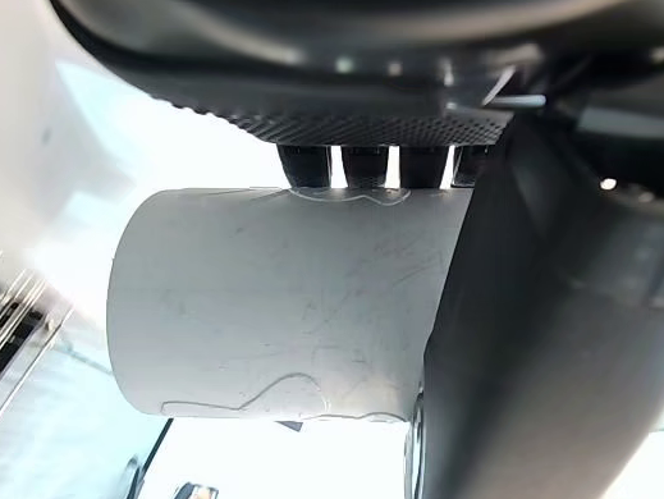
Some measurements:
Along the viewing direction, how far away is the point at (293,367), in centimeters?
9.5 cm.
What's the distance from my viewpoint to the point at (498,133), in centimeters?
7.1 cm.
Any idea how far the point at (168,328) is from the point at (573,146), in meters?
0.096 m.
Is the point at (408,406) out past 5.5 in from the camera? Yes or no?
No.
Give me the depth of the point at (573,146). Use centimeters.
4.2 cm.
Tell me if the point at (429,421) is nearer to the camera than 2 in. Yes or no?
No.
